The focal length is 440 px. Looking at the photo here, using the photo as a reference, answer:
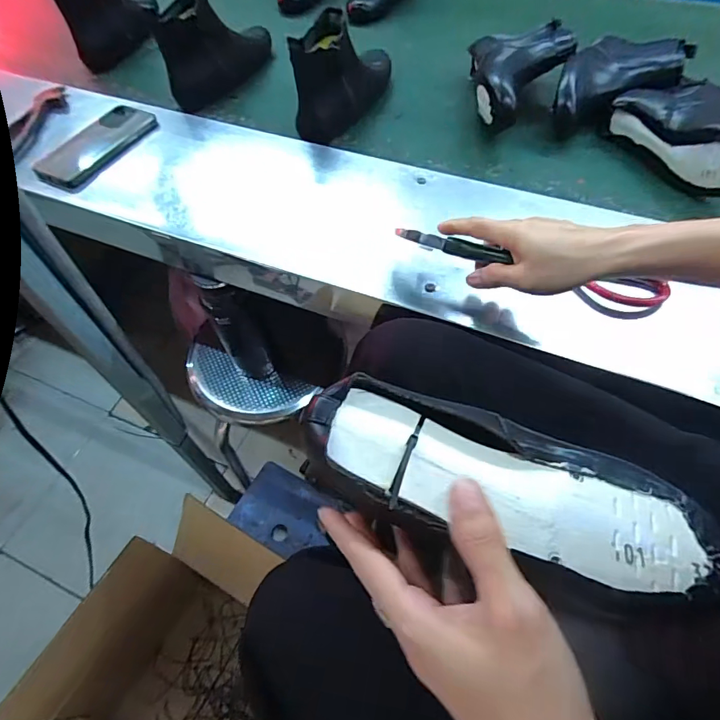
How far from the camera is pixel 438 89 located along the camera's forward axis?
74.5 centimetres

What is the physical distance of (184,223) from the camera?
57.9 cm

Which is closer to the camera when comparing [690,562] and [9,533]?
[690,562]

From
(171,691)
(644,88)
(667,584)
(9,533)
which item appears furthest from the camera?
(9,533)

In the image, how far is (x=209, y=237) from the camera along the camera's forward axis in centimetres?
58.9

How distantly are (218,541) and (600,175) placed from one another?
808 millimetres

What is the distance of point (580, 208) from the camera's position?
536 mm

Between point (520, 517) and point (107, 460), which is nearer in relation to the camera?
point (520, 517)

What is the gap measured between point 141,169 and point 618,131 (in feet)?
2.21

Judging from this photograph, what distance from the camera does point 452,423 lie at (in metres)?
0.26

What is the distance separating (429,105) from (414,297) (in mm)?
434

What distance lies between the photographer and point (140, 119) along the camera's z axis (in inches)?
25.78

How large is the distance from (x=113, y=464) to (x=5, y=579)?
353mm

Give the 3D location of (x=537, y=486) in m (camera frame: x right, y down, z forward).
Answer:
(0.095, 0.068, 0.238)

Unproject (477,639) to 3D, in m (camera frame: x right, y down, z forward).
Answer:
(0.049, 0.116, 0.185)

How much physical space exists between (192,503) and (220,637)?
39.2 centimetres

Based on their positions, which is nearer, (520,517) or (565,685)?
(565,685)

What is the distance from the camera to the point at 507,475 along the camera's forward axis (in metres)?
0.24

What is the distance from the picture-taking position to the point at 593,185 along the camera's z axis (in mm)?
597

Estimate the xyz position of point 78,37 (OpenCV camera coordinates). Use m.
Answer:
(-0.489, -0.561, 0.773)

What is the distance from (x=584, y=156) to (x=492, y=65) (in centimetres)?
18.0

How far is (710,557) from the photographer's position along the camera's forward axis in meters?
0.23

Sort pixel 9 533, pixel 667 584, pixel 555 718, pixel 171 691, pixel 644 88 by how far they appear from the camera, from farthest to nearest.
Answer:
pixel 9 533
pixel 171 691
pixel 644 88
pixel 667 584
pixel 555 718
